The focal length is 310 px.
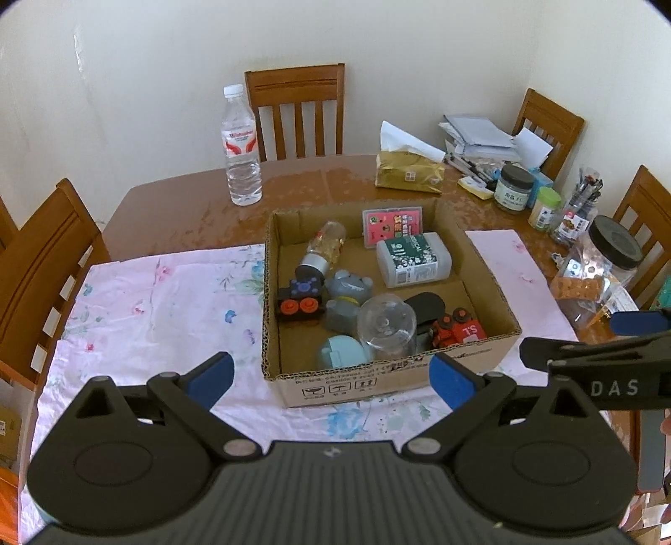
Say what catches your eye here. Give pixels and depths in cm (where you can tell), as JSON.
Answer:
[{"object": "pink card case", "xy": [394, 224], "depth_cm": 43.0}, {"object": "small bottle", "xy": [325, 247], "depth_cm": 38.5}, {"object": "clear glass", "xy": [386, 327]}, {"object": "tissue pack", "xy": [409, 169], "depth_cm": 54.4}, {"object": "medical box", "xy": [413, 260], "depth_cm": 36.5}, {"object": "black-lidded plastic jar", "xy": [604, 268]}]

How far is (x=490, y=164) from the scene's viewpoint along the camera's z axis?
64.2 cm

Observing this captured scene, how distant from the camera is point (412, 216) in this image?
1.411 ft

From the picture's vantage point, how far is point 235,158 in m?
0.478

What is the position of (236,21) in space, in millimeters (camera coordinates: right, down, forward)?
(-358, -974, 820)

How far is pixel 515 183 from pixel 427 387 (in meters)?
0.420

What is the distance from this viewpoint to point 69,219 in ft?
1.489

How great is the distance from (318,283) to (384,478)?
1.008 feet

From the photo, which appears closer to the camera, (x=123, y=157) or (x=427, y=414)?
(x=427, y=414)

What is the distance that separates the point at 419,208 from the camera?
0.427 meters

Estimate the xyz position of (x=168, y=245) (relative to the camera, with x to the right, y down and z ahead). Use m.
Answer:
(-0.279, -0.061, 0.480)

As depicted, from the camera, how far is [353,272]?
41.4 centimetres

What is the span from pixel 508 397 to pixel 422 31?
1.390 m

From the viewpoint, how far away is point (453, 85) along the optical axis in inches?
44.27

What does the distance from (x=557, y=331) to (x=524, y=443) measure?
403 mm

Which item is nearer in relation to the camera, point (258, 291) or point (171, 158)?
point (258, 291)

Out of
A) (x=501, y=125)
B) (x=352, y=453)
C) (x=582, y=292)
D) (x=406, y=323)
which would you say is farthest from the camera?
(x=501, y=125)

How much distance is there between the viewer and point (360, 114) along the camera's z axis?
3.945 feet
